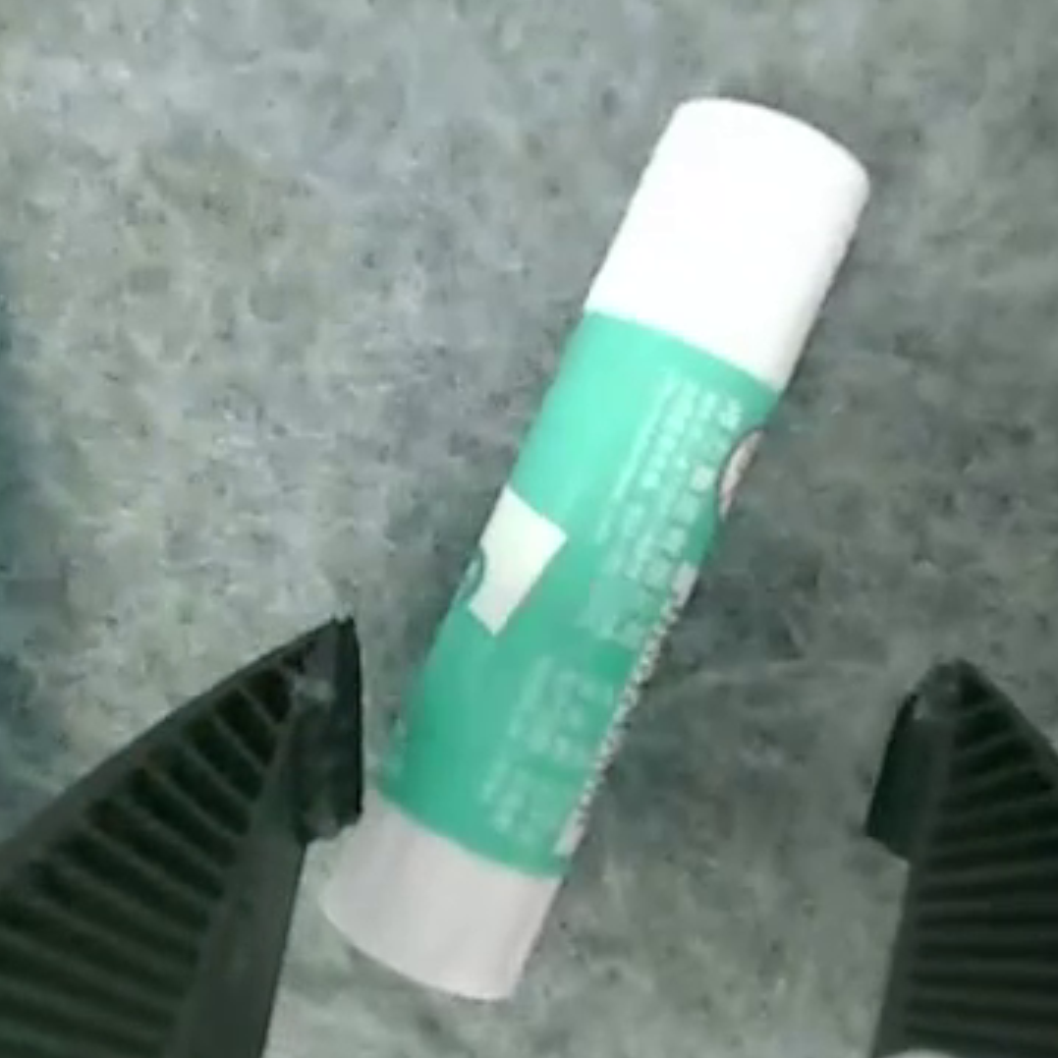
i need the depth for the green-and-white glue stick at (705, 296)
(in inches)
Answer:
4.8 inches.
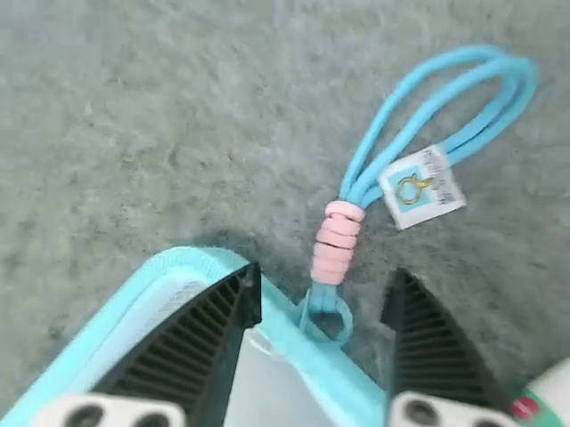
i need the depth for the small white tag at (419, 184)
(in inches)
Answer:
6.6 inches.
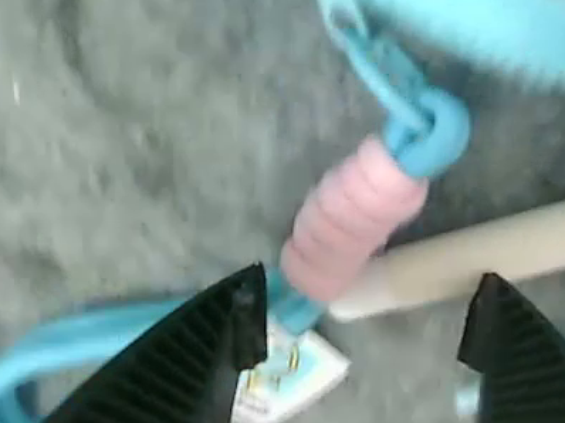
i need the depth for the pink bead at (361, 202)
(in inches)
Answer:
4.6 inches.
